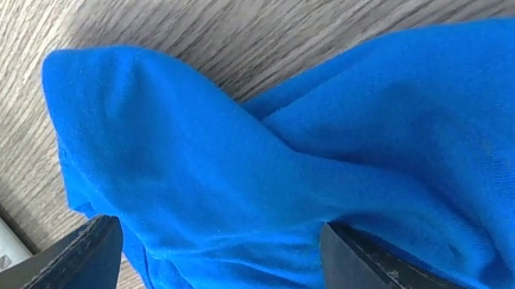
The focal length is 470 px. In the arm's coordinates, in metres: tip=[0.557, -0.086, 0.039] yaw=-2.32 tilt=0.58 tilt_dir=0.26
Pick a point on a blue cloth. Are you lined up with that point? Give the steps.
Blue cloth: pixel (456, 140)
Spot straight below the gripper: (224, 219)
Offset right in the image ≈ 0.059 m
Offset up in the image ≈ 0.042 m
Image right, in the arm's axes = (cos(yaw), sin(yaw)) = (cos(-2.32), sin(-2.32)) = (-0.681, -0.732)
Image up, in the arm's axes = (-sin(yaw), cos(yaw)) = (0.732, -0.681)
Move = offset right × image right + offset up × image up = 0.059 × (-0.681, -0.732) + 0.042 × (0.732, -0.681) = (-0.009, -0.072) m
New position = tip + move = (0.557, -0.086) + (-0.009, -0.072) = (0.548, -0.158) m
Distance to move = √((-0.009)² + (-0.072)²) = 0.073 m
Lined up (within 0.02 m)? 0.073 ≥ 0.02, so no
